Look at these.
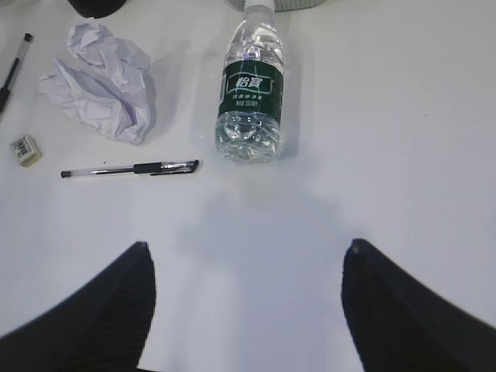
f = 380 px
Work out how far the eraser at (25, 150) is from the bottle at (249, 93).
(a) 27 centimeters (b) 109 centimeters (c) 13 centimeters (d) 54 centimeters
(a)

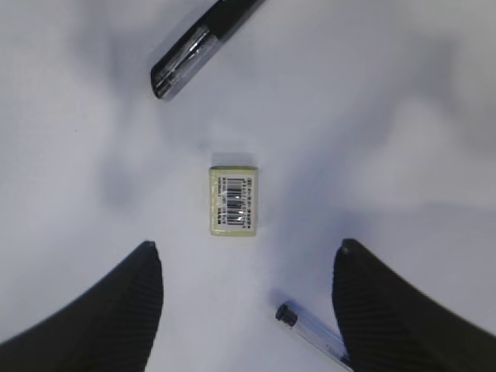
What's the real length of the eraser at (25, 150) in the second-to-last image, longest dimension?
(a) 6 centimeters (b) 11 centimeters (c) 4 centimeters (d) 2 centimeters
(c)

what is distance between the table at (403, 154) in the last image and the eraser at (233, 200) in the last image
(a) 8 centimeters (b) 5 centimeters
(a)

